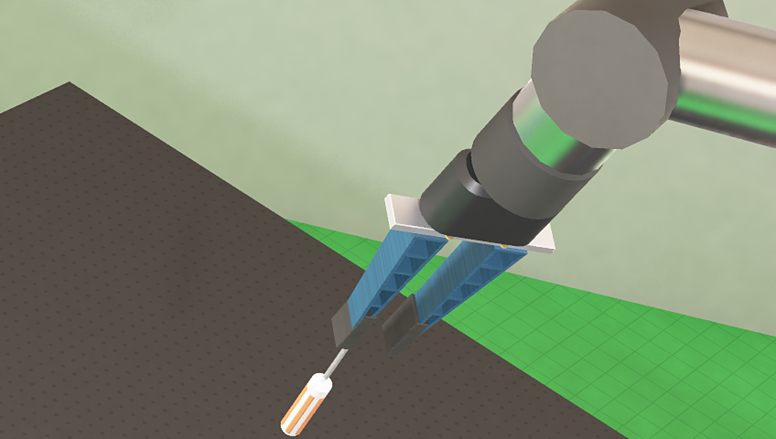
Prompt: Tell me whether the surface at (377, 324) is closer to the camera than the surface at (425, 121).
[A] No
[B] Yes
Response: B

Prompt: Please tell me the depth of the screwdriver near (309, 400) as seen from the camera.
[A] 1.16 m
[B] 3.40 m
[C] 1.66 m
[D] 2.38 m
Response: C

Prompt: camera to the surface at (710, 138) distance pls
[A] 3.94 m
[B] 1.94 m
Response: A

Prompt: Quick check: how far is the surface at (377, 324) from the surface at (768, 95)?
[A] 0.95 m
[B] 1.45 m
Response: A

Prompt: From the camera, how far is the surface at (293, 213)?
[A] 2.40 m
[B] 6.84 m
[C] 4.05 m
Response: C

